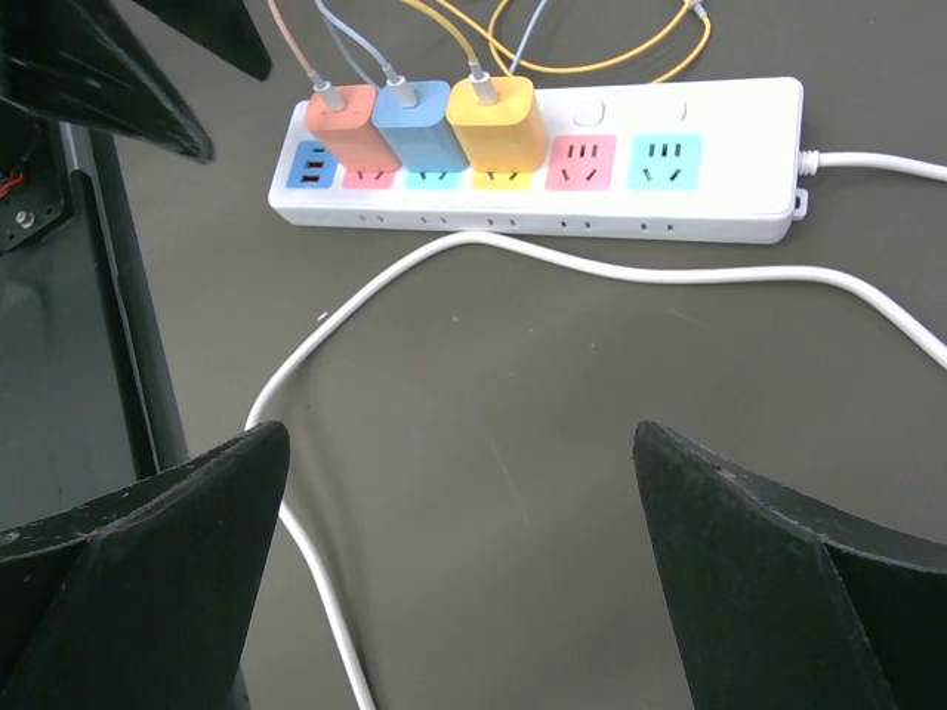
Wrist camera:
If a laser pointer's dot moved from the strip to the blue plug at pixel 419,126 on a screen displaying this picture, would it travel left or right? left
With x increasing rightward, is the step dx from the image centre to the strip positive? yes
Split the photo with one vertical cut so the orange plug at pixel 352,130 and the yellow plug at pixel 499,122 land in different parts: is the orange plug at pixel 352,130 in the left or right part? left
